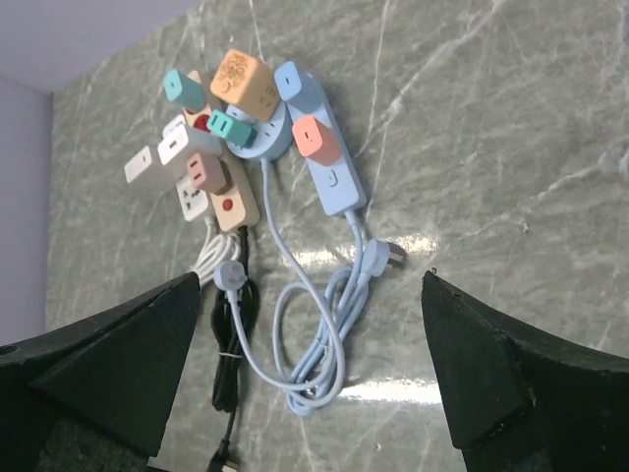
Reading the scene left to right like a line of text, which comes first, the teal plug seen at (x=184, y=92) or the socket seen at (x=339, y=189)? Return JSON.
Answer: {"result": "the teal plug"}
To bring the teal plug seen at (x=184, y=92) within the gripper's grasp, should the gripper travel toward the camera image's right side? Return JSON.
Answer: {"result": "no"}
